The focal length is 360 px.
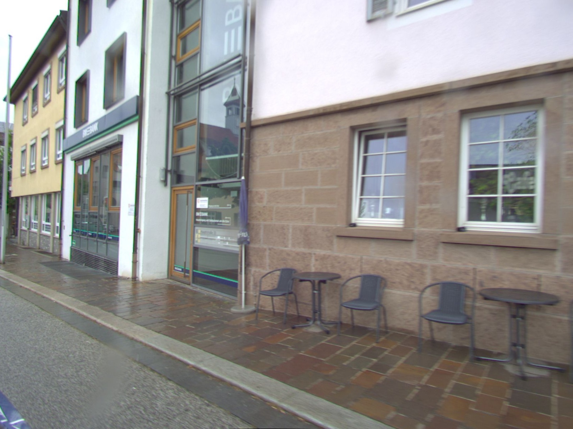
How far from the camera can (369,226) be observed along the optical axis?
518 centimetres

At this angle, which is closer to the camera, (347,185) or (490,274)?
(490,274)

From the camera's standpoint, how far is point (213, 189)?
32.5 ft

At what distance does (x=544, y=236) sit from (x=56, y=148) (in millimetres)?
18880

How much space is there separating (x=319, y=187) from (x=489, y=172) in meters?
2.24

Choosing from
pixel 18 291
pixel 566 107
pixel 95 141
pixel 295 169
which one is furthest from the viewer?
pixel 95 141

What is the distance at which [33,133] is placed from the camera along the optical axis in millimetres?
20337

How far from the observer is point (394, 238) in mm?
4824

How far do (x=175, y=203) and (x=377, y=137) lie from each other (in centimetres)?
525

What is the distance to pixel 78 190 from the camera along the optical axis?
13.6 meters

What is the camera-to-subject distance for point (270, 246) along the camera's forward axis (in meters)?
6.04

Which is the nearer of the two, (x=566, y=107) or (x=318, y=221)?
(x=566, y=107)

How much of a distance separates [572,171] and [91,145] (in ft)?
41.0

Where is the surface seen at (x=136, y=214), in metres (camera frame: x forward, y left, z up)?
(8.51, 3.64, 0.00)

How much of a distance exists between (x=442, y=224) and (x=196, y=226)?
518cm

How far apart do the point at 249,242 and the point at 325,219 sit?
1.35 metres

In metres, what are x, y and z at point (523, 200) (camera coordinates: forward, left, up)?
(4.28, -2.75, 0.16)

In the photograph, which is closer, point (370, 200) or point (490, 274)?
point (490, 274)

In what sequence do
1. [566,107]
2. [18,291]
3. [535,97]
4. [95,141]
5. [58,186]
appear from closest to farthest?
[566,107] → [535,97] → [18,291] → [95,141] → [58,186]

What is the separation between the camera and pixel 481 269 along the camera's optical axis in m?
4.23

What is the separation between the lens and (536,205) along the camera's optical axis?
417 cm

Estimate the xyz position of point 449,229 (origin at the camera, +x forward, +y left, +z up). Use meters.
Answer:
(4.43, -1.98, -0.17)

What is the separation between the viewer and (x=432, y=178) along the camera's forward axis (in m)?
4.62
